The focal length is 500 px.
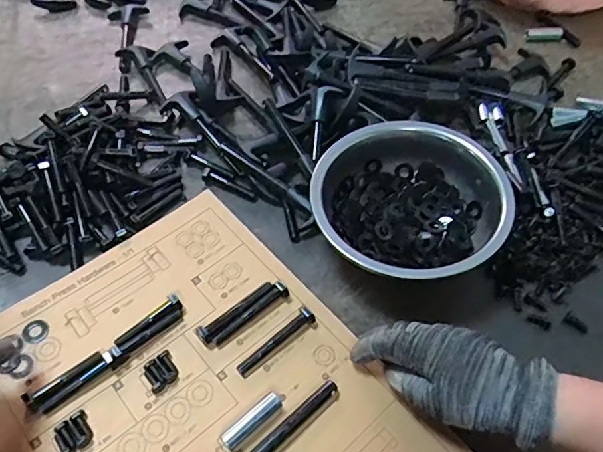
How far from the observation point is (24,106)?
0.596 meters

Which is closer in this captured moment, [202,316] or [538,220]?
[202,316]

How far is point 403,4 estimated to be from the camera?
75.1cm

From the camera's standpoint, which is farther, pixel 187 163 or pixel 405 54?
pixel 405 54

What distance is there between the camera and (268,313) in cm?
43.3

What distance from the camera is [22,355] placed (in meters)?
0.399

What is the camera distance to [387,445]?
0.369 meters

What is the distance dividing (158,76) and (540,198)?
0.489 m

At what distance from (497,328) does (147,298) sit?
315 mm

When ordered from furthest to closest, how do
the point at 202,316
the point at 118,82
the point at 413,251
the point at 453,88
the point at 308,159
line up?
the point at 118,82 > the point at 453,88 > the point at 308,159 > the point at 413,251 > the point at 202,316

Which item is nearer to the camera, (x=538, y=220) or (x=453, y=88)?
(x=538, y=220)

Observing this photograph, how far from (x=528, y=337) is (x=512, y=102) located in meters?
0.295

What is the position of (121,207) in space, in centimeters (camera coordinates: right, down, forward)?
(-17.9, -1.8, 49.7)

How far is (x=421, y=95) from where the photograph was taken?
0.578 metres

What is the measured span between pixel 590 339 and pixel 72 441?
0.434m

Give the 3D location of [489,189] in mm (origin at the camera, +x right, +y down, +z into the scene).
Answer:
(179, -34, 473)

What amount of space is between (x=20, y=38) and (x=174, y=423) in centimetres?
58.9

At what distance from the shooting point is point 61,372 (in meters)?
0.392

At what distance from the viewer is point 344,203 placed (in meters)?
0.505

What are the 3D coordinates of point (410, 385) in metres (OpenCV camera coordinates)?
(0.078, 0.115, 0.358)

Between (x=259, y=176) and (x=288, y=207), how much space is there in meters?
0.045

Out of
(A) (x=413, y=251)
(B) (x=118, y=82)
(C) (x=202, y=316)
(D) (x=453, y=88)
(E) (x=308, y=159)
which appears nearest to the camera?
(C) (x=202, y=316)

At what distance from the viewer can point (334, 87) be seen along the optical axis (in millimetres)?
552
